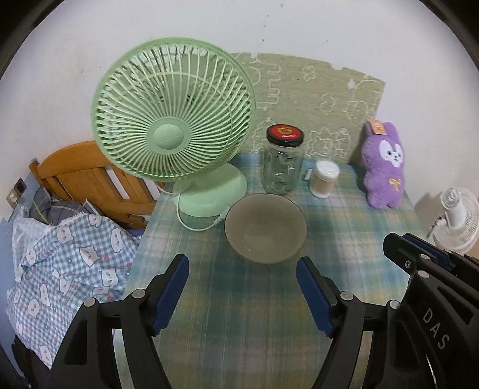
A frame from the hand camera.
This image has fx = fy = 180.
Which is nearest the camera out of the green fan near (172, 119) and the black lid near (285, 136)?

The green fan

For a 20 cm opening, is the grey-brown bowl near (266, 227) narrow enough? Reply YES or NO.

YES

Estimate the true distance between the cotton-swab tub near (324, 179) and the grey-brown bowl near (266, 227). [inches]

Around 6.4 in

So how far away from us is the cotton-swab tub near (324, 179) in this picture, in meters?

Around 0.351 m

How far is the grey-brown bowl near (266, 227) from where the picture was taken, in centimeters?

Around 31.7 cm

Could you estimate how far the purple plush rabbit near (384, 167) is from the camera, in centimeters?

Around 32.4 cm

